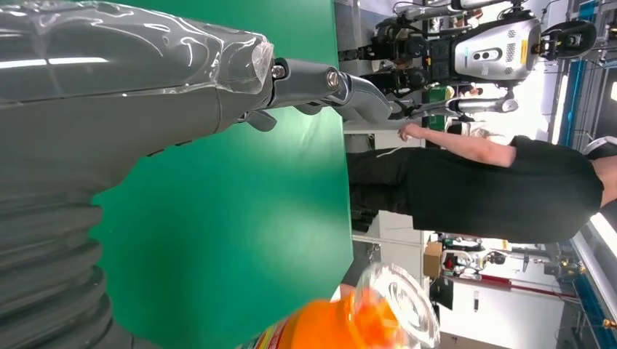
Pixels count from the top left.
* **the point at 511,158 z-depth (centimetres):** 109.5
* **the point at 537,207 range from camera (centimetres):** 106.9
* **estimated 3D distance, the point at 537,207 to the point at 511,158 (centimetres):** 18.8
